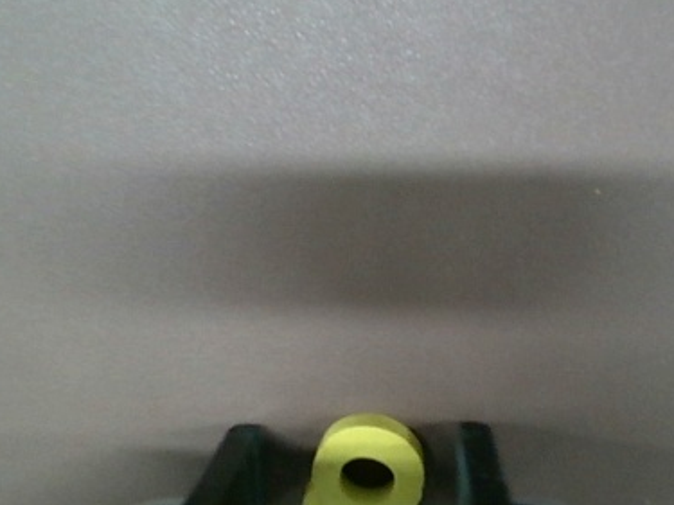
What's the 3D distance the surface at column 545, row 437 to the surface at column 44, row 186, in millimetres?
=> 121 mm
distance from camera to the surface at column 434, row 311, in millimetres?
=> 150 mm
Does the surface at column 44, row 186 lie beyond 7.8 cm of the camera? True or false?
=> true
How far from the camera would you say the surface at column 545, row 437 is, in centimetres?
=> 15.3 cm
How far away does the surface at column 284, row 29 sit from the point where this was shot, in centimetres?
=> 14.1 cm
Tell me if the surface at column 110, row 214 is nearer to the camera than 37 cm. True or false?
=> true
